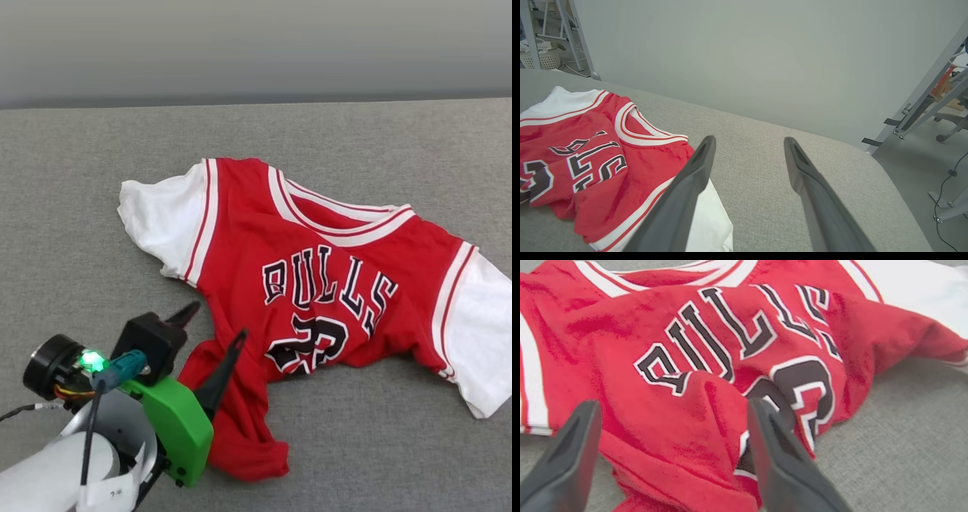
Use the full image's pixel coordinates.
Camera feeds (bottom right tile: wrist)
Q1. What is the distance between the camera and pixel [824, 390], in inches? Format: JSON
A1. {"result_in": 8.0}

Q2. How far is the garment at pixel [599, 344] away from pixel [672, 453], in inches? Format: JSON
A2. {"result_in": 4.3}

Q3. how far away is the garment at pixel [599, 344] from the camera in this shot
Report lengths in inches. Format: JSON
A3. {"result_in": 9.4}

